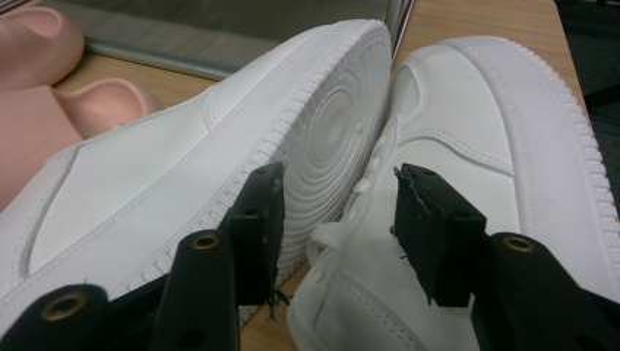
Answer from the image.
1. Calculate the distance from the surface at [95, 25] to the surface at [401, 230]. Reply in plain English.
Approximately 17 inches.
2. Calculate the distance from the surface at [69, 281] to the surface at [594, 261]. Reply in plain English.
Approximately 7 inches.
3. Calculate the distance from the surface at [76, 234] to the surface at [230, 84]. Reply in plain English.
Approximately 3 inches.
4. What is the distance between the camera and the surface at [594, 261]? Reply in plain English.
The surface at [594, 261] sits about 4 inches away.
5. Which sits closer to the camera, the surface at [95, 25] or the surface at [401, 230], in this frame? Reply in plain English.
The surface at [401, 230] is in front.
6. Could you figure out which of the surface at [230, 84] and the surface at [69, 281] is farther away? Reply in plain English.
The surface at [230, 84] is further away.
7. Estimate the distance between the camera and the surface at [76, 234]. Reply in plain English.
Close to 4 inches.
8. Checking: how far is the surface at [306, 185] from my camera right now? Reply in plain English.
Estimated at 6 inches.
